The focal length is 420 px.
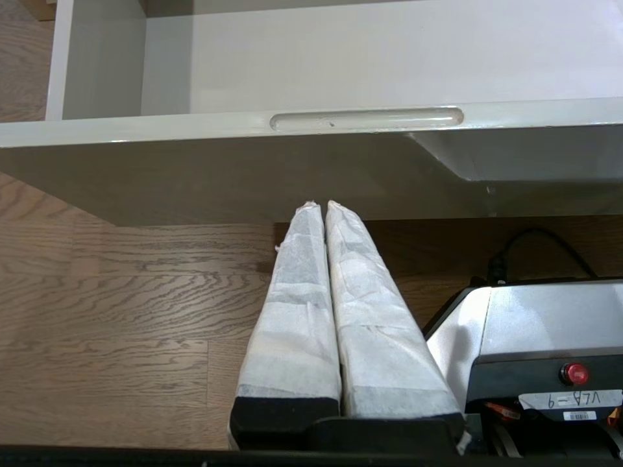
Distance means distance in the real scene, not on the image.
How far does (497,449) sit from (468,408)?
0.065 meters

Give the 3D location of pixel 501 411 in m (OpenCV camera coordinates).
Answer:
(0.254, 0.240, 0.578)

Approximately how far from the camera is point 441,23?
523 millimetres

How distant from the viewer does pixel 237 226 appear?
0.869 meters

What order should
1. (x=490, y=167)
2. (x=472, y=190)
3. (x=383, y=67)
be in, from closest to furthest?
(x=490, y=167) < (x=472, y=190) < (x=383, y=67)

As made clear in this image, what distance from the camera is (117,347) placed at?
2.644 ft

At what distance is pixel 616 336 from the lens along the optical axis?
0.585 m

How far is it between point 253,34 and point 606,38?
420 millimetres

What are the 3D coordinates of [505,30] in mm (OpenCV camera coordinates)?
(231, -244, 521)

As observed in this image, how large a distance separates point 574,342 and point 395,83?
16.52 inches

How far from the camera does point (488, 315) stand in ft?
1.943

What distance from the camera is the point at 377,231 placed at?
0.859 meters

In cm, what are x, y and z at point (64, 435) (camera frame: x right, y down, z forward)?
(-47.9, 39.2, 77.5)

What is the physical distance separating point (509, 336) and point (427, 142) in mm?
404

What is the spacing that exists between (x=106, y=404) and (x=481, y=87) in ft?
2.721

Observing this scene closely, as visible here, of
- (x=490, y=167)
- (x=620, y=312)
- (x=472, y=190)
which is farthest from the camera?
(x=620, y=312)

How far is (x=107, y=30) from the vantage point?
1.361ft

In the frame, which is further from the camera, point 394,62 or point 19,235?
point 19,235

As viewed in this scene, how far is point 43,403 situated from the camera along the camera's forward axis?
0.787 metres

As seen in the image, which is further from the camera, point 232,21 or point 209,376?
point 209,376

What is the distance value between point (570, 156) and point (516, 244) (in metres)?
0.584

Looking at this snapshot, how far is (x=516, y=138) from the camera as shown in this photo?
0.951 feet

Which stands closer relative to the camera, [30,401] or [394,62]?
[394,62]
